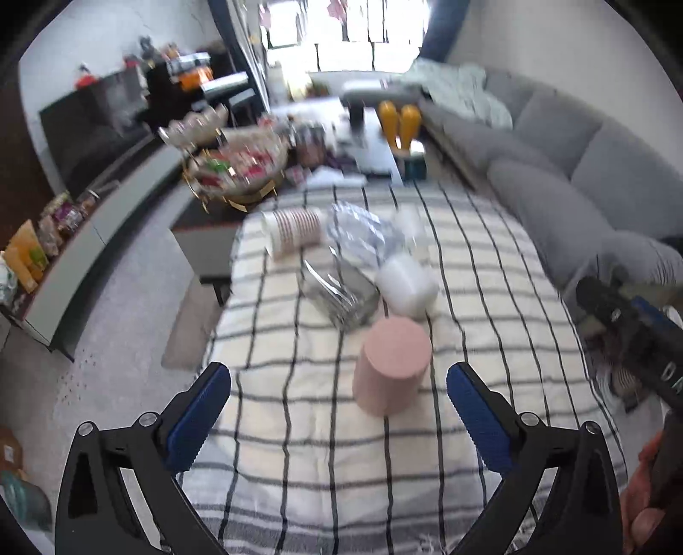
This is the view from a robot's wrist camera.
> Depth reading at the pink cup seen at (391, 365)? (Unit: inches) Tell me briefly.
It's roughly 8.3 inches from the lens.
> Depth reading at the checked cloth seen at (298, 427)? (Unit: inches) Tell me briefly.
It's roughly 10.3 inches from the lens.
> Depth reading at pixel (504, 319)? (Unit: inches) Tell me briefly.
It's roughly 13.5 inches from the lens.
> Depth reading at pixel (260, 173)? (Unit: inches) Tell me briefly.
It's roughly 25.2 inches from the lens.
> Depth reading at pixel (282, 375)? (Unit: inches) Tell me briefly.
It's roughly 12.0 inches from the lens.
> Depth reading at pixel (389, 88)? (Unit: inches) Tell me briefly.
It's roughly 81.4 inches from the lens.
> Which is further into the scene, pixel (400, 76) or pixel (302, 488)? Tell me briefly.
Farther: pixel (400, 76)
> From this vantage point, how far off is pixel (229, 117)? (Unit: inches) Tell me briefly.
Approximately 81.9 inches.
